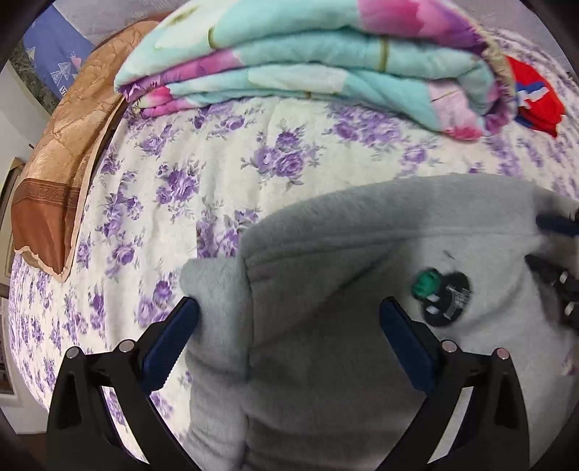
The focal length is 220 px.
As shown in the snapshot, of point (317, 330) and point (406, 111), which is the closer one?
point (317, 330)

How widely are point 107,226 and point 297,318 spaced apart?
0.200m

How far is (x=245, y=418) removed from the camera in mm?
103

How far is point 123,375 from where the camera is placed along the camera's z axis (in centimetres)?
4.6

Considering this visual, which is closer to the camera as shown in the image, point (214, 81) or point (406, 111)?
point (406, 111)

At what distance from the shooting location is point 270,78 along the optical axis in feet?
0.529

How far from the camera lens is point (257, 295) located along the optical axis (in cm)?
11.5

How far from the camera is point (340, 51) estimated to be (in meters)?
0.127

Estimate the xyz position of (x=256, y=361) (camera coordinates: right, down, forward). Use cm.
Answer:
(-1.8, 7.2, 11.5)

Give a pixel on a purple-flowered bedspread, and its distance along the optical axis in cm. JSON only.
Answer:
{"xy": [217, 163], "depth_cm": 16.7}

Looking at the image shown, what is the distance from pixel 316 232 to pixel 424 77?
162 millimetres

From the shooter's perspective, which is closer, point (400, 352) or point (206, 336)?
point (400, 352)

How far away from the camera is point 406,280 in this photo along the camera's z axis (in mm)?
116

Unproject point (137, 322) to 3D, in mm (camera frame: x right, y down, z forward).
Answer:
(-119, 66, 139)

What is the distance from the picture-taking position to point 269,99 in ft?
0.596

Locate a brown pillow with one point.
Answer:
[65,174]

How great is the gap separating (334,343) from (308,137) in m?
0.148

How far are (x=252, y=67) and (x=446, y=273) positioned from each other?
0.740 ft

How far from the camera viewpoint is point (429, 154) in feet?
0.476
